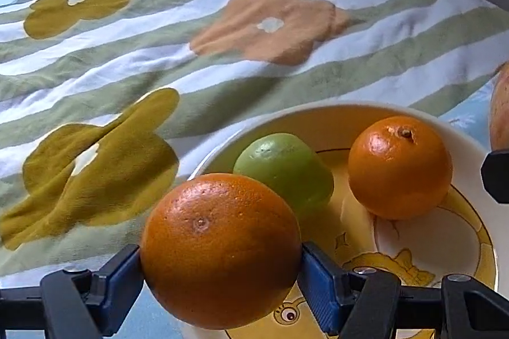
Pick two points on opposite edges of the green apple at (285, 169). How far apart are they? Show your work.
Real size ≈ 5.2 cm
Edge pixels: (250, 144), (329, 200)
Apparent size = sqrt((329 - 250)^2 + (200 - 144)^2) = 97 px
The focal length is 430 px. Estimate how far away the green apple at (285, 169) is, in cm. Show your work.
Depth = focal length * real size / apparent size = 430 * 5.2 / 97 = 23.1 cm
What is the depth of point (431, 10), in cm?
70.4
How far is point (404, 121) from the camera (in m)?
0.23
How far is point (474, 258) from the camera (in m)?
0.21
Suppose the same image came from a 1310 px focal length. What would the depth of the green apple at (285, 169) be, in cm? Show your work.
Depth = focal length * real size / apparent size = 1310 * 5.2 / 97 = 70.2 cm
